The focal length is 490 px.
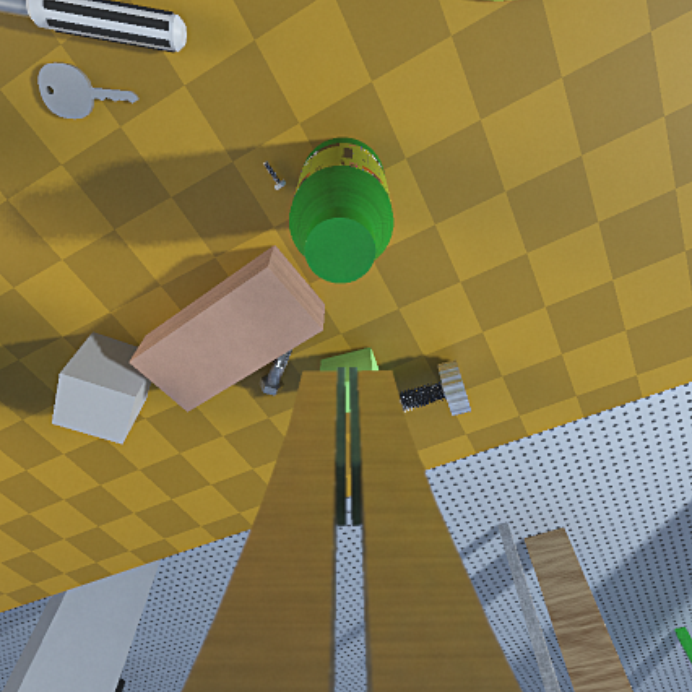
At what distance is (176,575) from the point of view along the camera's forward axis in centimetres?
197.5

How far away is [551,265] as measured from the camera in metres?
0.320

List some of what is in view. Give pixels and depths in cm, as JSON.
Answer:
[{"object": "cube", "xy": [101, 390], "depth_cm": 32.0}, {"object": "bolt", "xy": [278, 182], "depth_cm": 28.5}, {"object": "key", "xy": [73, 91], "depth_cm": 25.9}, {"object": "bottle", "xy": [341, 210], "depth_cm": 20.2}, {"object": "block", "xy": [231, 330], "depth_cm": 31.1}, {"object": "screwdriver", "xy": [57, 12], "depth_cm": 22.7}]

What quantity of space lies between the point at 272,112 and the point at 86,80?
0.099 m

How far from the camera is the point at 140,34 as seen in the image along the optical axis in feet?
0.764

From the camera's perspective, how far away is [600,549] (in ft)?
6.085

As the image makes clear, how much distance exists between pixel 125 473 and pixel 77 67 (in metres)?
0.325

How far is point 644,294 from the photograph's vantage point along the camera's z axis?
1.088 feet

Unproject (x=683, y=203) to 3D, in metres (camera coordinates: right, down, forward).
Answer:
(0.206, -0.087, 0.296)

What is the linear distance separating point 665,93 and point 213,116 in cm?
24.7

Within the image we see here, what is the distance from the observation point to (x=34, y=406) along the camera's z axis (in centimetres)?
39.4

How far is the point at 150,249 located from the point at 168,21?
0.435ft

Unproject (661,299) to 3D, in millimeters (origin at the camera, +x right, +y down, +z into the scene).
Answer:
(216, -32, 334)

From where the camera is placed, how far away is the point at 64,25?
231 mm

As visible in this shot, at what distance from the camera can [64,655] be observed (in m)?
1.386
